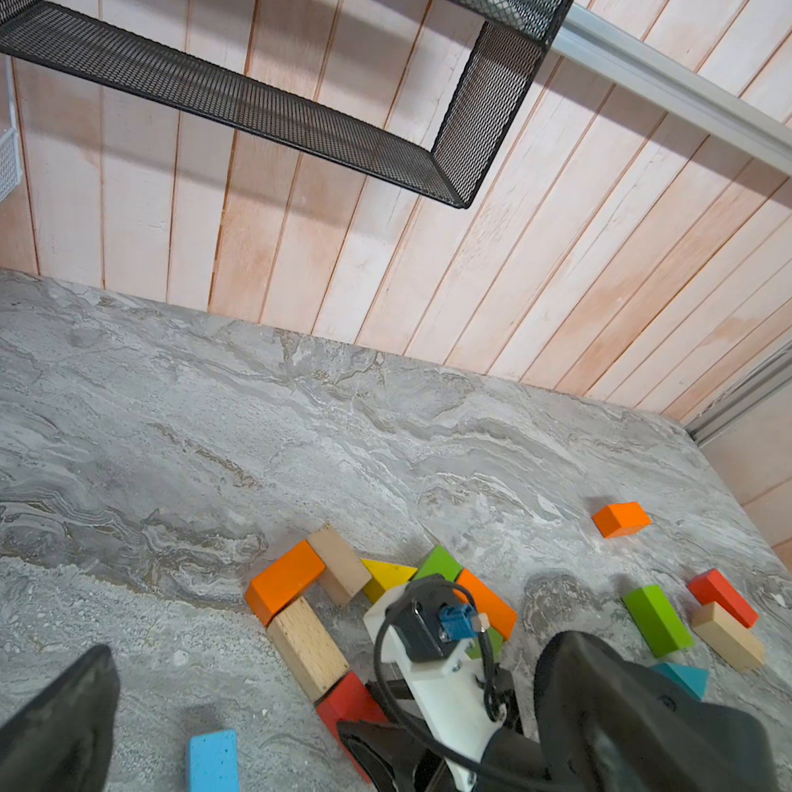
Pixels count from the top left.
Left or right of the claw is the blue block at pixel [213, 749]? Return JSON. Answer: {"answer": "left"}
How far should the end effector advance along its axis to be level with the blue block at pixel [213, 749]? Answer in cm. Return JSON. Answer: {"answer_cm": 9.0}
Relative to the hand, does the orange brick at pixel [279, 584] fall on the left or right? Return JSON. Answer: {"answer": "left"}
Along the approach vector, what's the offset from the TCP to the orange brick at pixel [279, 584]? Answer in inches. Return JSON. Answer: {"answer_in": 7.3}
